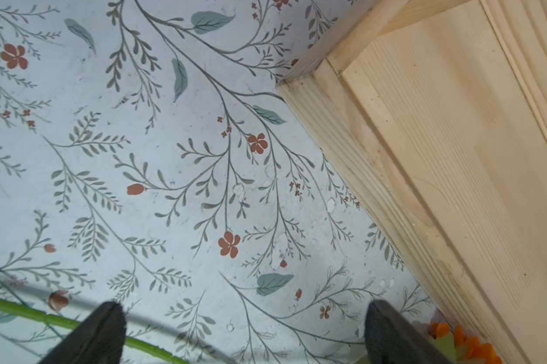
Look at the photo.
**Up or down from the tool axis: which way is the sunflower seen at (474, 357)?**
down

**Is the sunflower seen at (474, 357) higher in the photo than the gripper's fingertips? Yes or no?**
no

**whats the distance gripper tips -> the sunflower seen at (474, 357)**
roughly 28.1 cm

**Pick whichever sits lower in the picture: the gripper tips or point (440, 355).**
point (440, 355)

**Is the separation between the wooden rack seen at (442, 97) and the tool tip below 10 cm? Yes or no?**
no

